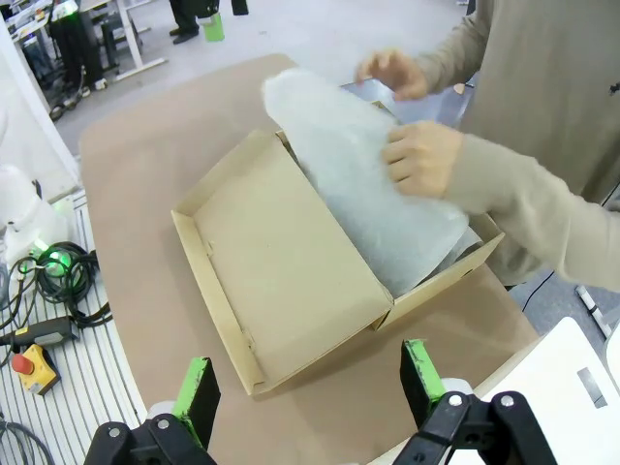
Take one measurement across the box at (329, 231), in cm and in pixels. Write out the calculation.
Physical span ≈ 33.3 cm
Edges: (276, 134), (382, 327)
Apparent span = √((382 - 276)² + (327 - 134)²) = 220 px
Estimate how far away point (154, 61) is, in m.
2.481
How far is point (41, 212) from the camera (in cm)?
61.9
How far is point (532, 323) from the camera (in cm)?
135.2
